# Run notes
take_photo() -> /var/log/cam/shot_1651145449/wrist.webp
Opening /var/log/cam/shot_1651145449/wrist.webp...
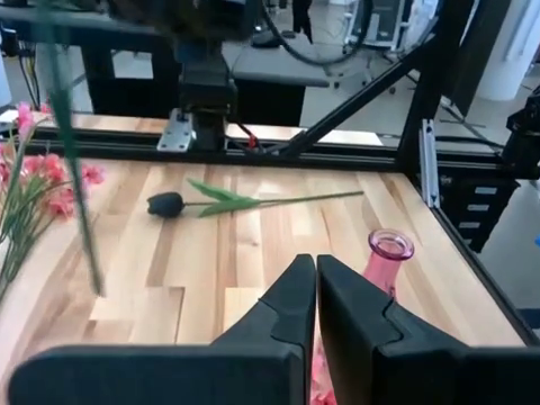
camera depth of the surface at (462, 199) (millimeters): 690
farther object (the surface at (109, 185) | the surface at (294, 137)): surface at (294, 137)
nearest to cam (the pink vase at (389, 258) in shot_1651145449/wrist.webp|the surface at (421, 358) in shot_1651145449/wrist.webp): surface at (421, 358) in shot_1651145449/wrist.webp
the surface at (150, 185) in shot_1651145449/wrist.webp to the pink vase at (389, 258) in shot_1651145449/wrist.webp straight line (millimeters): 411
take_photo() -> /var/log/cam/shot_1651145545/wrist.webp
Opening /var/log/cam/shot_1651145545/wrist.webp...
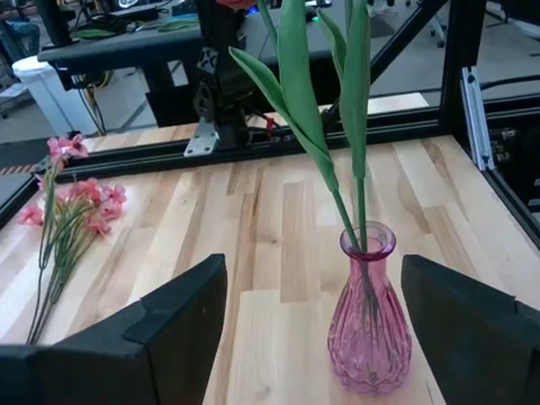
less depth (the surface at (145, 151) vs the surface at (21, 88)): surface at (145, 151)
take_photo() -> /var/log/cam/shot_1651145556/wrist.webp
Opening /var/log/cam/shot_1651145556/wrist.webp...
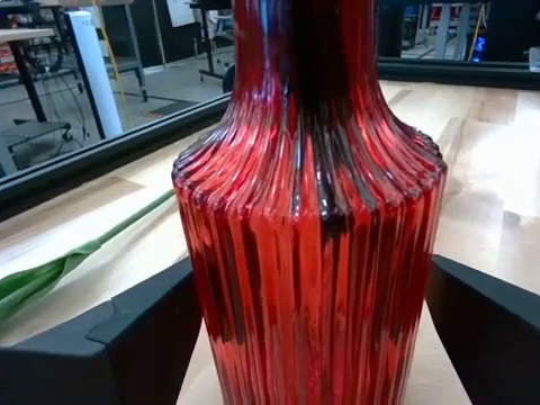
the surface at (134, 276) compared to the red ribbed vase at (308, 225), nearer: red ribbed vase at (308, 225)
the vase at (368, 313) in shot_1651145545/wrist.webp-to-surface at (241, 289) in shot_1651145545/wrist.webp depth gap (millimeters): 146
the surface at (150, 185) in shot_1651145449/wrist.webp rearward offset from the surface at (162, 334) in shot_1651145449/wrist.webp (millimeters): 210
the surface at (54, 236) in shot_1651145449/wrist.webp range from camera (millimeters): 452
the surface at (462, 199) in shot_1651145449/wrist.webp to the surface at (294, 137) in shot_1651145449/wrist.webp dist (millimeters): 352
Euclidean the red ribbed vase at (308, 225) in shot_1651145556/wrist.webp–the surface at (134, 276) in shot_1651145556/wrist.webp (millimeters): 145
